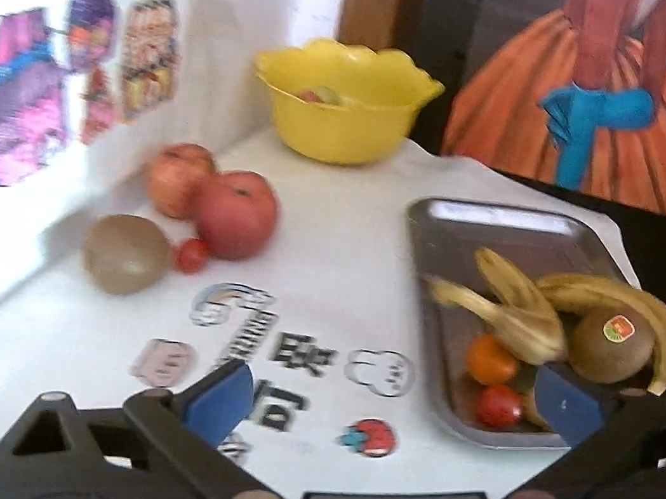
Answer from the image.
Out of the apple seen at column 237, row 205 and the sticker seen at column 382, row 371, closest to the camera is the sticker.
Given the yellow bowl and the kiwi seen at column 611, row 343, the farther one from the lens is the yellow bowl.
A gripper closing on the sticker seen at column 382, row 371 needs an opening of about 0.044 m.
